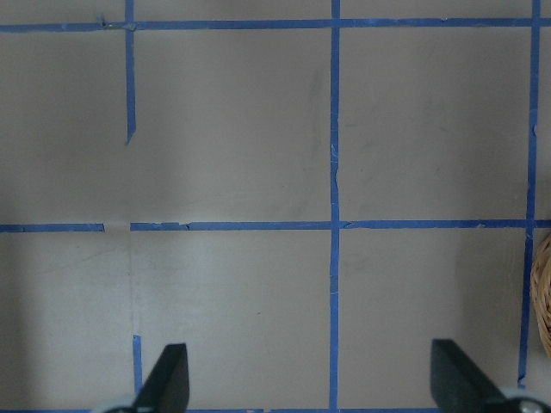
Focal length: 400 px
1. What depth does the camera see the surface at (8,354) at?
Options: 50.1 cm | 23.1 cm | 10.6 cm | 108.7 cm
50.1 cm
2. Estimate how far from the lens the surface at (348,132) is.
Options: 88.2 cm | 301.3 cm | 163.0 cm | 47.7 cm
47.7 cm
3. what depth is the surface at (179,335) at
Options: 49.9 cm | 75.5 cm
49.9 cm
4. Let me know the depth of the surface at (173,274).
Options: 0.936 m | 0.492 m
0.492 m
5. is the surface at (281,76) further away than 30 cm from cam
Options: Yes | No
Yes
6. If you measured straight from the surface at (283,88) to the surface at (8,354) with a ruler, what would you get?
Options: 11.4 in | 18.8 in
18.8 in
